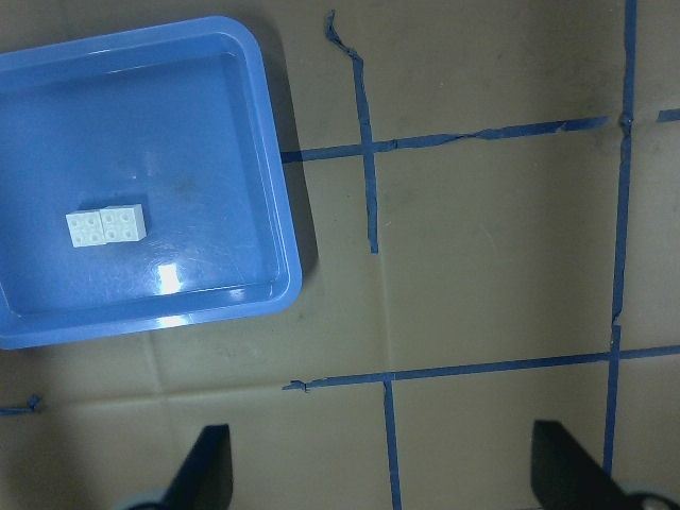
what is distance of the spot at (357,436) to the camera 546mm
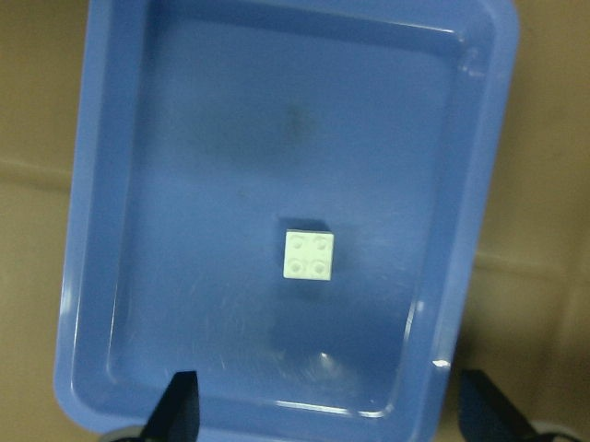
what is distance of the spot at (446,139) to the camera 301mm
